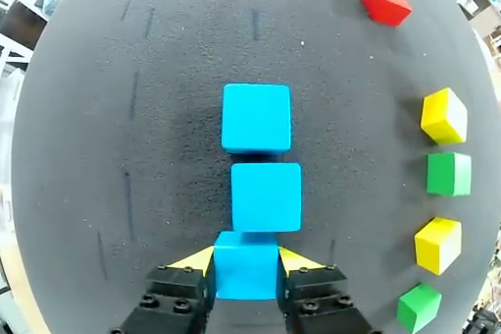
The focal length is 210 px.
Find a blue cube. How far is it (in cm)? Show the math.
Pixel: (257, 110)
Endpoints: (223, 118), (290, 118)
Apparent span = 290 - 223 = 67 px
Real span ≈ 2.9 cm
Depth = focal length × real span / apparent span = 210 × 2.9 / 67 = 9.1 cm
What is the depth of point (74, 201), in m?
0.121
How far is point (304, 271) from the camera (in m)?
0.073
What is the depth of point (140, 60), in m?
0.120
